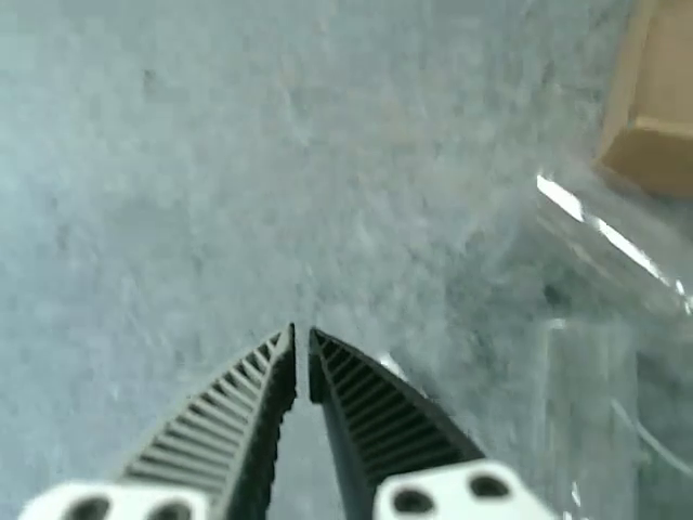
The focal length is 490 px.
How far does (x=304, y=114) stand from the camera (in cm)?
30.5

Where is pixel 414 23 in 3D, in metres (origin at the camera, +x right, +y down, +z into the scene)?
(0.045, -0.154, 0.313)

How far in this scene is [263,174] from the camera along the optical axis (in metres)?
0.298

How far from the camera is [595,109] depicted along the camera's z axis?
267mm

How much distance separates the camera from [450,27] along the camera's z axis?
0.304 meters

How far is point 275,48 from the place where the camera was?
0.333 m

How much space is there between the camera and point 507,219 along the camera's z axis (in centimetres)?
25.1

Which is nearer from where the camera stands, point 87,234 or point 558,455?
point 558,455

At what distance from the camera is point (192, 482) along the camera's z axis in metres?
0.079

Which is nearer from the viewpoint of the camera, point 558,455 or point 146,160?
point 558,455

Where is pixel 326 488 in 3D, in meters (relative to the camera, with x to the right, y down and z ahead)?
(-0.008, 0.105, 0.229)

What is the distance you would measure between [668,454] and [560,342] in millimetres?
59

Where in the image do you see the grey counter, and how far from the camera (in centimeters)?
(162, 161), 32.2 centimeters

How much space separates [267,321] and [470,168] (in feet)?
0.453

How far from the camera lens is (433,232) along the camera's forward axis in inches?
10.20

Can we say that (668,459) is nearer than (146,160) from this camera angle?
Yes

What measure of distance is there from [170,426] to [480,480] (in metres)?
0.056

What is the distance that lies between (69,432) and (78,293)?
0.081 metres
